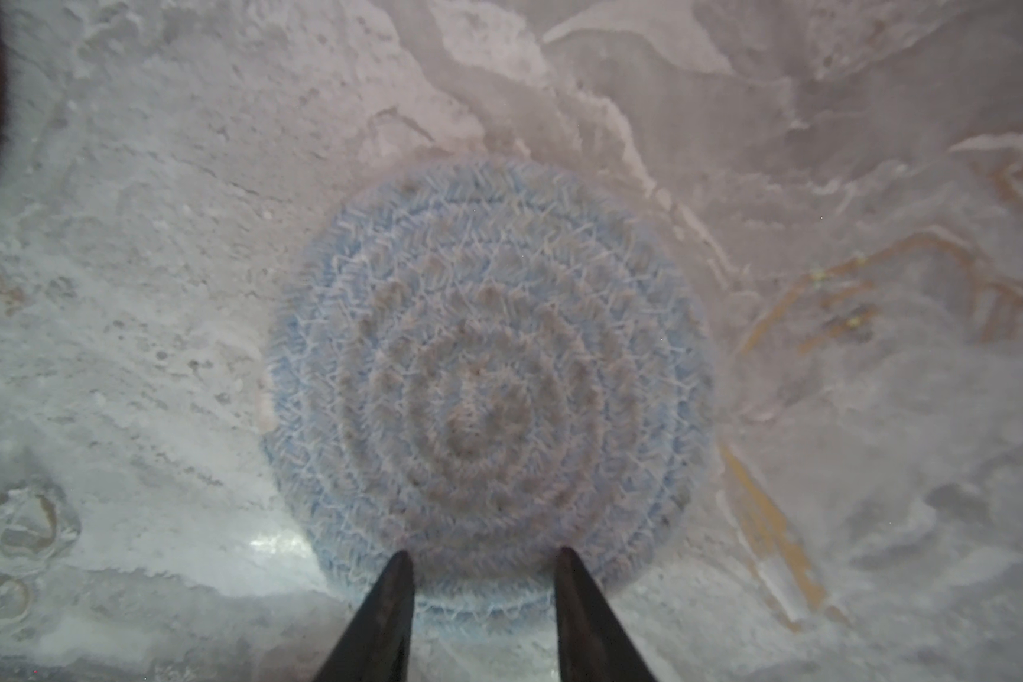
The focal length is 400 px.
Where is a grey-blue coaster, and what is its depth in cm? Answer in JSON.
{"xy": [488, 392], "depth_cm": 9.2}
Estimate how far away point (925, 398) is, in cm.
9.1
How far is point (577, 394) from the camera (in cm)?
9.1
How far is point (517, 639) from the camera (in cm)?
10.7
